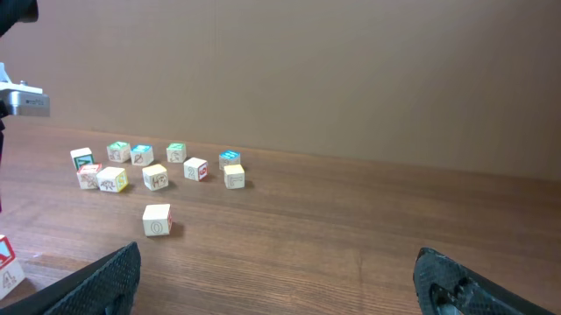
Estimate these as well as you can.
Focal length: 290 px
**Question:** Would the centre of the photo get closer to the pale cube at (156, 218) if the pale cube at (156, 218) were nudged slightly rightward?
Options: no | yes
**Answer:** yes

**Question:** If someone slid the pale cube at (156, 218) farther out on the gripper's same side, would it move right or left as seen by the camera?
Options: left | right
**Answer:** left

